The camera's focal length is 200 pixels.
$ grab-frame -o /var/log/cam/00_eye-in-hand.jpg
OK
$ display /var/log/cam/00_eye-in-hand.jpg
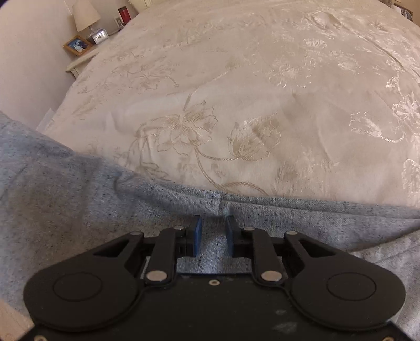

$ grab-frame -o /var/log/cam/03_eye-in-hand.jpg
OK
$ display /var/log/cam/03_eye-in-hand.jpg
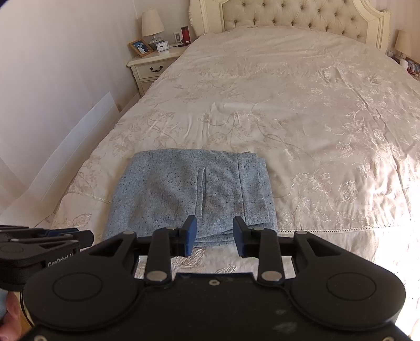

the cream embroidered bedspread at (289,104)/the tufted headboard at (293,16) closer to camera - the cream embroidered bedspread
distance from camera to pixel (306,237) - 83 mm
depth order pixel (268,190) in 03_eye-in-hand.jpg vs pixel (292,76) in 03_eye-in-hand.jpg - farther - pixel (292,76) in 03_eye-in-hand.jpg
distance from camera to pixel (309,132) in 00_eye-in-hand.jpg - 170 mm
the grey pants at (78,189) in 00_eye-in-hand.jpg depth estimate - 171 mm
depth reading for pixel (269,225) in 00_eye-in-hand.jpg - 129 mm
